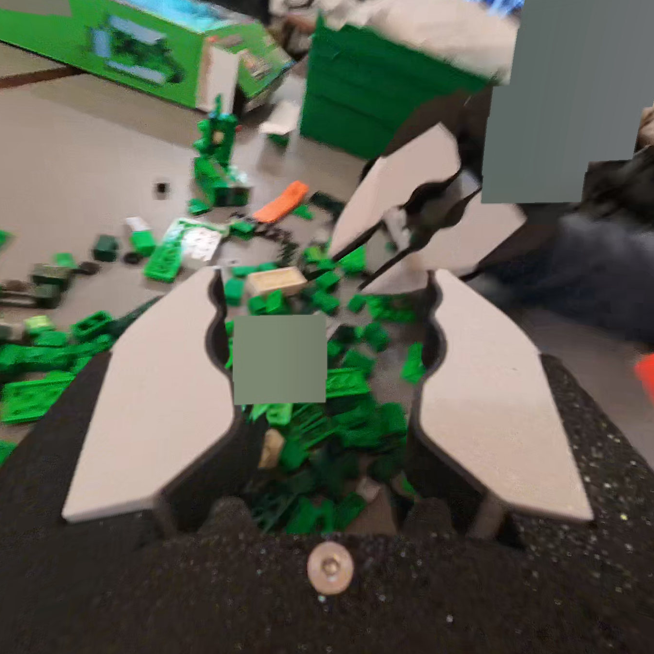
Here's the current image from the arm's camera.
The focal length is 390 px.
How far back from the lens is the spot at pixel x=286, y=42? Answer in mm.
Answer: Its depth is about 2176 millimetres.
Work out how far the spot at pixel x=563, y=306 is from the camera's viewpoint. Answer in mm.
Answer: Somewhere near 325 millimetres.
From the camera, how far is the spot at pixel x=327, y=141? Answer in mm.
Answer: About 464 millimetres from the camera.
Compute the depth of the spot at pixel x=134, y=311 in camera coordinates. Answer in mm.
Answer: It's about 192 millimetres away.
